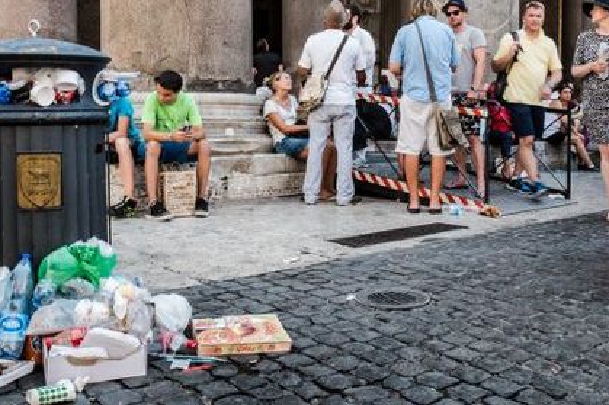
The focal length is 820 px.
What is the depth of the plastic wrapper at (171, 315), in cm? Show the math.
Edges: (153, 312), (192, 312)
True size ≈ 16.8 cm
Size in the image = 192 − 153 = 39 px
Distance = focal length × true size / size in the image = 820 × 16.8 / 39 = 353.2 cm
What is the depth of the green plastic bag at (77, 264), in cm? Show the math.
Edges: (39, 264), (117, 264)
True size ≈ 33.4 cm
Size in the image = 117 − 39 = 78 px
Distance = focal length × true size / size in the image = 820 × 33.4 / 78 = 351.1 cm
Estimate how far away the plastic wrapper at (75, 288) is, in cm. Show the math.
Edges: (58, 288), (96, 288)
True size ≈ 16.0 cm
Size in the image = 96 − 58 = 38 px
Distance = focal length × true size / size in the image = 820 × 16.0 / 38 = 345.3 cm
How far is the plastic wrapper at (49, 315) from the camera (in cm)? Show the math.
Edges: (27, 328), (75, 313)
True size ≈ 19.9 cm
Size in the image = √((75 − 27)² + (328 − 313)²) = 50 px
Distance = focal length × true size / size in the image = 820 × 19.9 / 50 = 326.4 cm
